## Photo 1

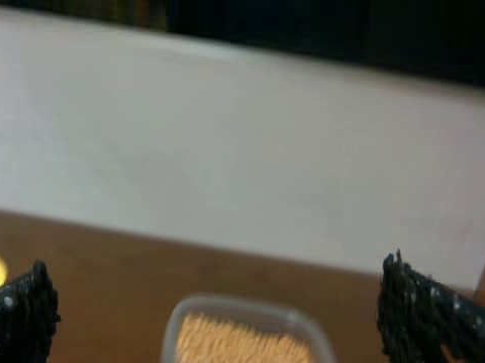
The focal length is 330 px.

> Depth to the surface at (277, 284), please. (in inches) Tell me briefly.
It's 21.2 inches away.
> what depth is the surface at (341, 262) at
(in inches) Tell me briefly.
26.1 inches from the camera.
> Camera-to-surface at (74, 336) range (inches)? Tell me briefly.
That's 14.0 inches.
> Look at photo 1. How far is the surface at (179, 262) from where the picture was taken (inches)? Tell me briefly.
It's 21.6 inches away.
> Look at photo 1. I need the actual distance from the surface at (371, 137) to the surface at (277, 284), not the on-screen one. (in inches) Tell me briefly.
They're about 12.1 inches apart.
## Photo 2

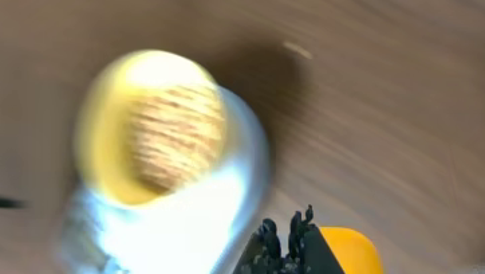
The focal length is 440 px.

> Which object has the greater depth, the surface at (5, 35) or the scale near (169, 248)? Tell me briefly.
The surface at (5, 35) is the more distant one.
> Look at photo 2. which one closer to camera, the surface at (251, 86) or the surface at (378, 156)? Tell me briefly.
The surface at (378, 156) is closer.
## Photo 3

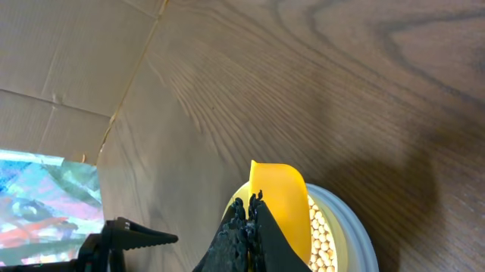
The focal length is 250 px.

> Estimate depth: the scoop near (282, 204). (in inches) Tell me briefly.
It's about 4.4 inches away.
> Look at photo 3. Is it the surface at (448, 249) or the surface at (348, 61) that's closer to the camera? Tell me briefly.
The surface at (448, 249), it seems.
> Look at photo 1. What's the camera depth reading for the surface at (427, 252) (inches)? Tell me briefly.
It's 26.5 inches away.
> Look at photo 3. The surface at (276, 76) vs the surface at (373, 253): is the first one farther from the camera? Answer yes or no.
Yes.
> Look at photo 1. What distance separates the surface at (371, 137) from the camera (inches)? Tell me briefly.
Looks like 24.0 inches.
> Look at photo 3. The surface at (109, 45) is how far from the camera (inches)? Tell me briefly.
It's 30.4 inches away.
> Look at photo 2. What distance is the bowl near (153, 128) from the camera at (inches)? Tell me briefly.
Roughly 14.5 inches.
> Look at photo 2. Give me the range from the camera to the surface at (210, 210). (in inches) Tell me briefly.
Depth: 13.6 inches.
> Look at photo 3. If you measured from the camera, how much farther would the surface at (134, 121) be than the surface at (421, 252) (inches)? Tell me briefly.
21.2 inches behind.
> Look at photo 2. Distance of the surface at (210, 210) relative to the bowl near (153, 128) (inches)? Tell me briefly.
approx 3.3 inches
